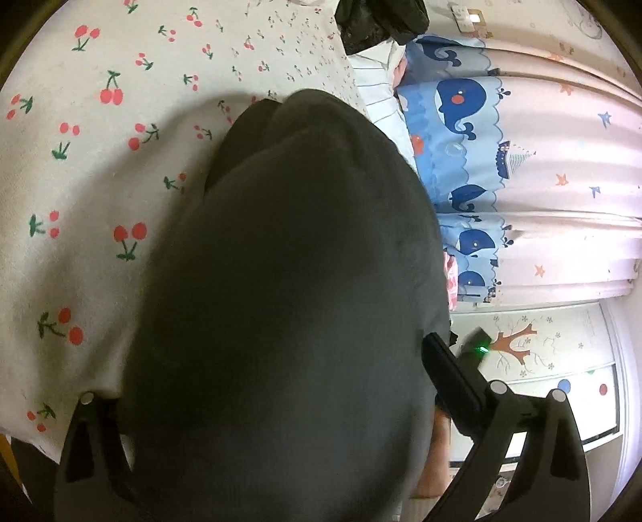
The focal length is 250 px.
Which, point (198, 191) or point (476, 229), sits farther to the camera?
point (476, 229)

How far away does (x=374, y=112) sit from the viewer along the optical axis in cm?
57.8

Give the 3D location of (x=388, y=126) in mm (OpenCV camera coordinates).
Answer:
(208, -436, 661)

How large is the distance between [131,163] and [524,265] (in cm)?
176.5

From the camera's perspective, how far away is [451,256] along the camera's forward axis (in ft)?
4.069

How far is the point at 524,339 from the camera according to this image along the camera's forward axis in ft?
4.645

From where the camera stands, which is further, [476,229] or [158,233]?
[476,229]

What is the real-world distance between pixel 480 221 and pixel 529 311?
120.6 cm

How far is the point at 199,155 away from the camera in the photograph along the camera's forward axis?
111 mm

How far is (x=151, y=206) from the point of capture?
3.38 inches

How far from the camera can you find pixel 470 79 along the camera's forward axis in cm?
63.5

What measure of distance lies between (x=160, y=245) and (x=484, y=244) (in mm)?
1406

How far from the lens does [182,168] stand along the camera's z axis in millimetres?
101

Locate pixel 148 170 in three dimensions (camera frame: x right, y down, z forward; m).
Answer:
(-0.076, -0.042, 0.083)

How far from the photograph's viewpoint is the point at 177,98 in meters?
0.091

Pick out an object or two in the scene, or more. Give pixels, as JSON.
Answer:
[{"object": "cherry-print bedsheet", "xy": [100, 180]}, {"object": "dark grey garment", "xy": [289, 301]}]

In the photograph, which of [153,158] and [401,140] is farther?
[401,140]

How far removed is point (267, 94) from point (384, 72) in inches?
27.82
